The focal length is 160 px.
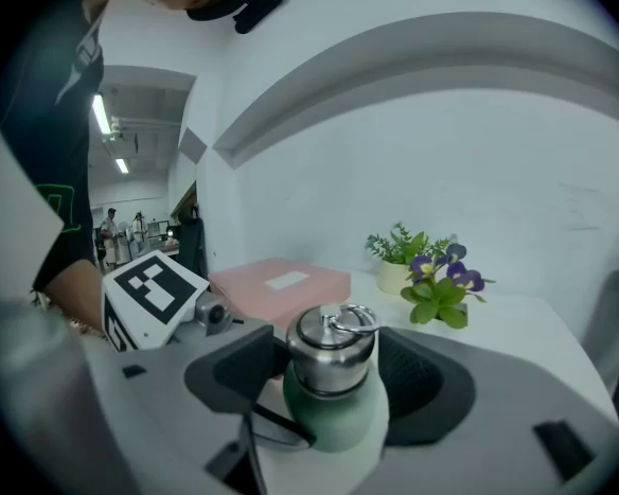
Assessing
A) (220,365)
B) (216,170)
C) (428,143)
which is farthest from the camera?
(216,170)

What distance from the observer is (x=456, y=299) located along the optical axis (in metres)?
0.130

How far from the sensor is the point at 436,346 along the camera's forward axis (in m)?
0.052

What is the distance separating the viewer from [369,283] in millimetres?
440

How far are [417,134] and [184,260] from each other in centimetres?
170.3

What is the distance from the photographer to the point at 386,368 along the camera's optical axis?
71mm

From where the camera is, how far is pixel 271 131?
2.372ft

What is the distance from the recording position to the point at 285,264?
1.523 ft

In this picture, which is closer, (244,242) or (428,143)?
(428,143)

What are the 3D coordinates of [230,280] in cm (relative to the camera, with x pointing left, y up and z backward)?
(19.0, -7.8, -36.2)

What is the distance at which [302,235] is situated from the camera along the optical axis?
0.704 metres

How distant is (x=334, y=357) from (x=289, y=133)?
823 millimetres

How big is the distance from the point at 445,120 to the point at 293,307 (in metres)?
0.591

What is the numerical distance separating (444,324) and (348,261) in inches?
16.97

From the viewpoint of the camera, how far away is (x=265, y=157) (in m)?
0.786

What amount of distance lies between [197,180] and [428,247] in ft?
5.101

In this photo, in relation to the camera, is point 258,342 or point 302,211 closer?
point 258,342

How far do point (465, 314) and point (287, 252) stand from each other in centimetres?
72.2

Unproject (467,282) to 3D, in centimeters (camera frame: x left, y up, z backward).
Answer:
(-17.9, -4.0, -13.0)

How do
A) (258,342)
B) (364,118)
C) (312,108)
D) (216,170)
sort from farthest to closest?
(216,170) > (312,108) > (364,118) > (258,342)

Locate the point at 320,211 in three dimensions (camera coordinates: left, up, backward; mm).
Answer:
(-43, 141, -613)

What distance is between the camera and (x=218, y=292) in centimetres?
33.9

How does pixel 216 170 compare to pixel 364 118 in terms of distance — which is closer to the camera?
pixel 364 118
